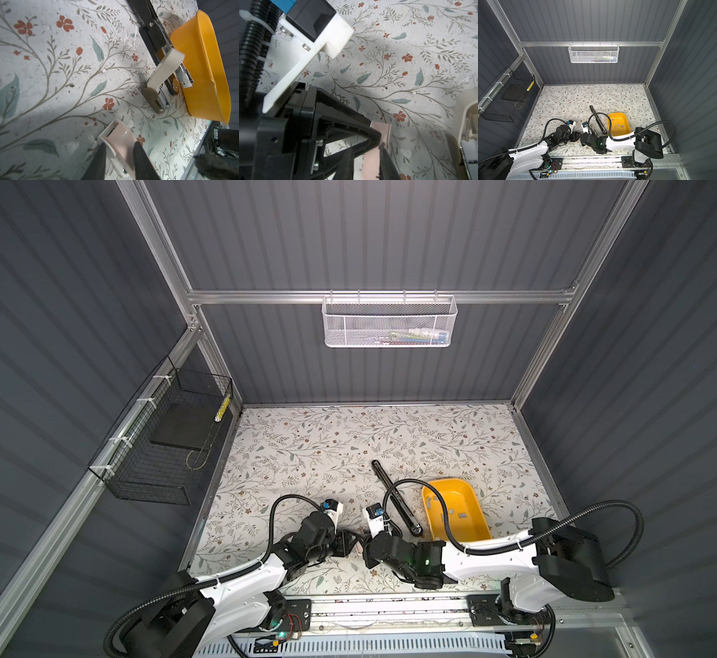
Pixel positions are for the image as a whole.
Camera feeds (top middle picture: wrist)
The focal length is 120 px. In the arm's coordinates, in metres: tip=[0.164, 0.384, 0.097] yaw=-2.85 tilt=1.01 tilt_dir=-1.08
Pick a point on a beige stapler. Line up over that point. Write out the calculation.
Beige stapler: at (472, 110)
Going straight down, the gripper lands at: (384, 157)
Error right in the image ≈ 0.088 m
Error up in the image ≈ 0.030 m
Image right, in the arm's axes = (cos(yaw), sin(yaw)) = (cos(-2.85), sin(-2.85)) = (-0.958, -0.287)
Image up, in the arm's axes = (-sin(yaw), cos(yaw)) = (0.287, -0.958)
Move = error right × image right + error up × image up = 0.088 × (-0.958, -0.287) + 0.030 × (0.287, -0.958) = (-0.076, -0.054) m
Goal = tip + move = (0.164, 0.384) + (-0.076, -0.054) = (0.088, 0.330) m
Length of the move = √((-0.076)² + (-0.054)²) = 0.093 m
Lined up before the move (within 0.02 m)? 0.093 ≥ 0.02, so no
